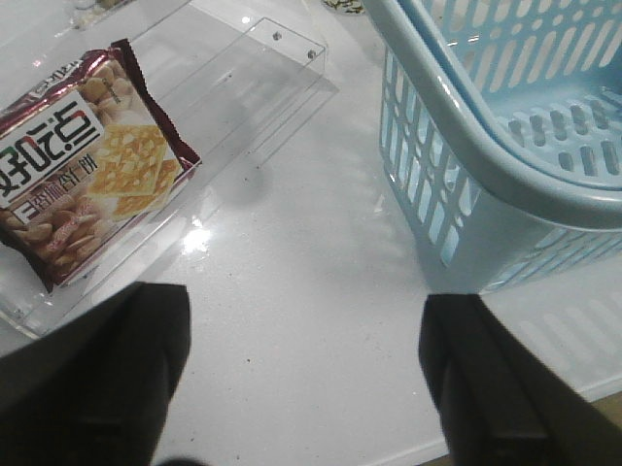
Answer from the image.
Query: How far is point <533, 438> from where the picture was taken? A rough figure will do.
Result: 3 in.
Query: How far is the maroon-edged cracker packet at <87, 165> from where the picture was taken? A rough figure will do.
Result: 13 in.
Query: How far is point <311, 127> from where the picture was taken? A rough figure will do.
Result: 18 in.
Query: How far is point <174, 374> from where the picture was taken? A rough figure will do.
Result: 4 in.
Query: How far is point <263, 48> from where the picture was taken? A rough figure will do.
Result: 20 in.
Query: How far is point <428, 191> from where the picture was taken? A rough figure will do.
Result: 13 in.
